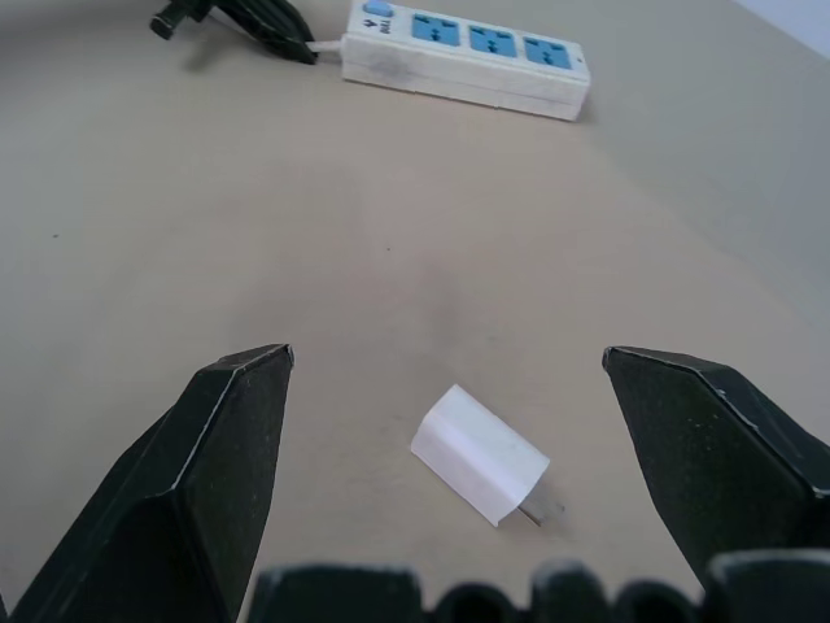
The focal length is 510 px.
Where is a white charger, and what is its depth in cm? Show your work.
Pixel: (481, 454)
Opposite edges: (463, 498), (519, 433)
Span in the image = √((519 - 463)² + (498 - 433)²) = 86 px
Physical span ≈ 3.5 cm
Depth = focal length · physical span / span in the image = 510 · 3.5 / 86 = 20.8 cm
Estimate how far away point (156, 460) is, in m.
0.061
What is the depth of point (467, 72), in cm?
35.4
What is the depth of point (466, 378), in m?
0.240
